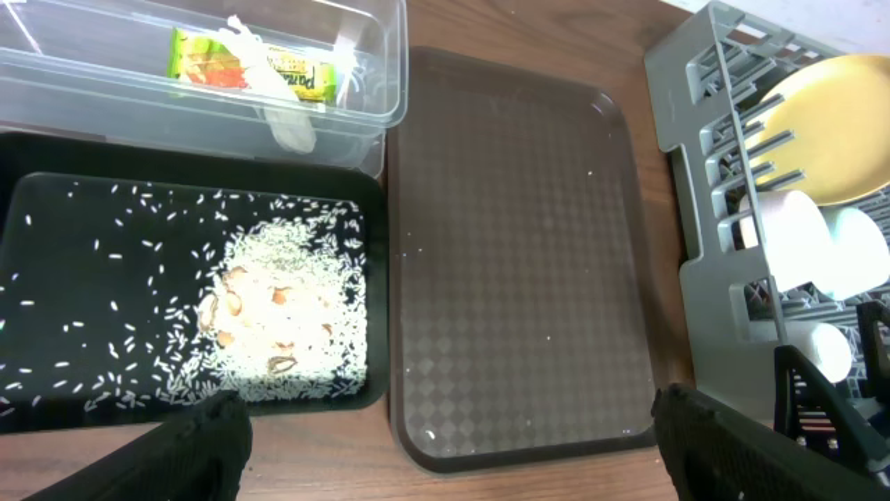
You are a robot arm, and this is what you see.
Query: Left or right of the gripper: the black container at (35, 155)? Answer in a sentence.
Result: The lateral correction needed for the black container at (35, 155) is to the left.
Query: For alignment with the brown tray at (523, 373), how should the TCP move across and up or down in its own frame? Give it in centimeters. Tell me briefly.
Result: You'd move 6.9cm right and 21.3cm down.
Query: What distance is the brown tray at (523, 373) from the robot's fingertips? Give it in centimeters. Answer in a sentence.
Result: Right now, the brown tray at (523, 373) is 33.8cm from the gripper tips.
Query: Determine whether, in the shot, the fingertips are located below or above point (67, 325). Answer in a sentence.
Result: In the shot, the fingertips are below point (67, 325).
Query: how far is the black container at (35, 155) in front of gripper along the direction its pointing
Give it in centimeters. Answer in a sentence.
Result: The along-axis distance from the fingertips to the black container at (35, 155) works out to 23.3cm.
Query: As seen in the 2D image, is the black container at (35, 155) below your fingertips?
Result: No.
